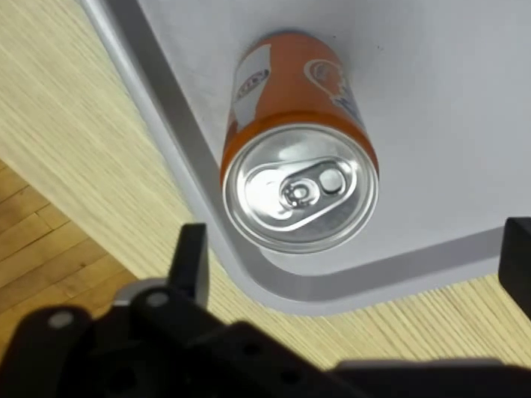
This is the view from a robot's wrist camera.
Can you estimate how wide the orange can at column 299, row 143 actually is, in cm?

roughly 5.0 cm

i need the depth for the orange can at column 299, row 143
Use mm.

roughly 181 mm

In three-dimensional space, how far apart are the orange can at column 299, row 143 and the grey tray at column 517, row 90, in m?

roughly 0.156 m

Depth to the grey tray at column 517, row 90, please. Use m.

roughly 0.277 m

